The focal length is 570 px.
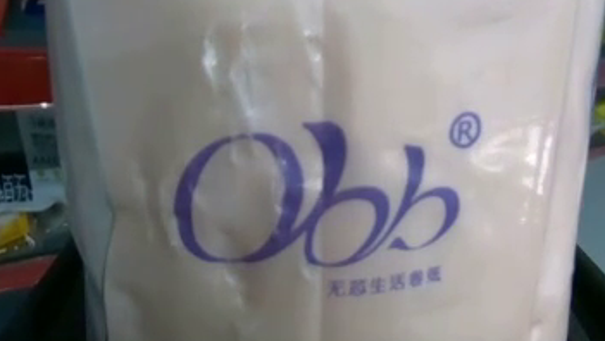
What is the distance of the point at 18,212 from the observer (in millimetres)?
591

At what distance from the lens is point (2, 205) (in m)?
0.570

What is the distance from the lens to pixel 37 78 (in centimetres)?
31.3

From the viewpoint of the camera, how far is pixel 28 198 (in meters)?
0.582

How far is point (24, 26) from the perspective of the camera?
0.304 meters

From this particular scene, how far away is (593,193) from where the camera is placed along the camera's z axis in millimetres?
2390
